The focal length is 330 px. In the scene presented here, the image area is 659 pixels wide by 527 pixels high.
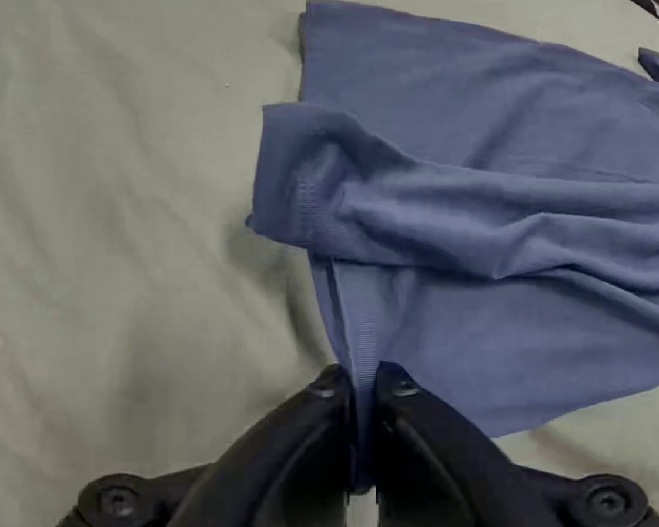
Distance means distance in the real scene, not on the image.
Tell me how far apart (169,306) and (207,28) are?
8.34 inches

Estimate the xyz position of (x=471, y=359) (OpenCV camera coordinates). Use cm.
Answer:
(6.1, 4.3, 13.5)

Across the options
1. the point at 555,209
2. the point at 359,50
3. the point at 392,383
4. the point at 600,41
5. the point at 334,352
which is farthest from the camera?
the point at 600,41

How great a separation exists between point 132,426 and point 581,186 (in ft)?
0.833

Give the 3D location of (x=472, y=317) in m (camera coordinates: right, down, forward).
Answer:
(0.064, 0.026, 0.141)

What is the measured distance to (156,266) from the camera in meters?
0.139

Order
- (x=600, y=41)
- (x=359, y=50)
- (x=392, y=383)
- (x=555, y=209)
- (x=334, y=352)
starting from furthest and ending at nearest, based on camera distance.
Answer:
1. (x=600, y=41)
2. (x=359, y=50)
3. (x=555, y=209)
4. (x=334, y=352)
5. (x=392, y=383)

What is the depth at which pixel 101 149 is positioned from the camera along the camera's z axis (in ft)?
0.521

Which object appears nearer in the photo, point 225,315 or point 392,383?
point 392,383

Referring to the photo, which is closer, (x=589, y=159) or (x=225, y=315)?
(x=225, y=315)

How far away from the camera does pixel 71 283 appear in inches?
5.16

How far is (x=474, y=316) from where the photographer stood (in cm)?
14.1

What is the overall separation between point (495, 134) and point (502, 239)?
67mm

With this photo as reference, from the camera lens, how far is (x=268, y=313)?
0.138 m

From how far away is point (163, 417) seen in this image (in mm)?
119

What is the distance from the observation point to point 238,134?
16.7cm

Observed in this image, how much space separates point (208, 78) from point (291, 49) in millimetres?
62

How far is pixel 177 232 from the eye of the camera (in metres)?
0.145

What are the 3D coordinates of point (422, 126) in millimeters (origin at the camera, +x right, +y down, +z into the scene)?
(51, -75, 167)

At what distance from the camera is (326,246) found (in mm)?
139

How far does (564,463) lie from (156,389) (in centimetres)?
19.8

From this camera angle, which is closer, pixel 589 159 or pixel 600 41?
pixel 589 159

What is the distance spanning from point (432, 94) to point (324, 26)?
0.091 metres
